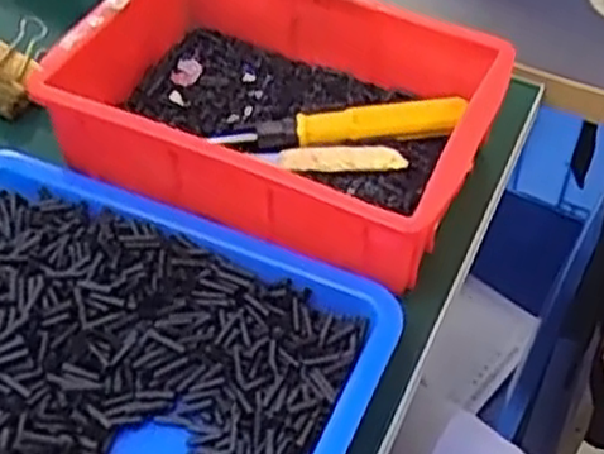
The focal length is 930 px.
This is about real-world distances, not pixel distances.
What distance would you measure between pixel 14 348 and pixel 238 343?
0.09m

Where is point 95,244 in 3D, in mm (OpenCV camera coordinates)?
(-87, 7, 409)

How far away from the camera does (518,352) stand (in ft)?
3.73

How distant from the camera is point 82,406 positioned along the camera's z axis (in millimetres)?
375

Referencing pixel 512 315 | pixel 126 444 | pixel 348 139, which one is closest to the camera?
pixel 126 444

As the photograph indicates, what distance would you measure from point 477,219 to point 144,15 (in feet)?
0.64

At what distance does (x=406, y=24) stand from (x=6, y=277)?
219 mm

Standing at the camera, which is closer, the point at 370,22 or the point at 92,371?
the point at 92,371

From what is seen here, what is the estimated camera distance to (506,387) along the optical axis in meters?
1.11

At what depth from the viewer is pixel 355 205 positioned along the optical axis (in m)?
0.38

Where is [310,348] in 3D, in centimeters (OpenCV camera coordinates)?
(0.4, 5.1, 39.3)

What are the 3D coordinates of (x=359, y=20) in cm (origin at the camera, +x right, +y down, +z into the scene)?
(2.9, -10.5, 47.1)

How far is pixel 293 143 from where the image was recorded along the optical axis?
1.519 ft

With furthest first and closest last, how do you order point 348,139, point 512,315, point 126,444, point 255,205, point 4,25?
point 512,315 > point 4,25 > point 348,139 > point 255,205 > point 126,444

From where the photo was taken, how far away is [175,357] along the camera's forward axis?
0.39 meters

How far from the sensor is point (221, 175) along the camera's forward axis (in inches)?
16.11

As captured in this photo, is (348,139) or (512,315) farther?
(512,315)

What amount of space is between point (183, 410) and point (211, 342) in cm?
3.0

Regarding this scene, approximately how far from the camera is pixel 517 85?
0.52 m

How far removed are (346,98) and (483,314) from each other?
736mm

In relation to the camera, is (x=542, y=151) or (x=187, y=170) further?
(x=542, y=151)

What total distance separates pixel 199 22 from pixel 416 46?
12.9cm

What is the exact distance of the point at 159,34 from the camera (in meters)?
0.50
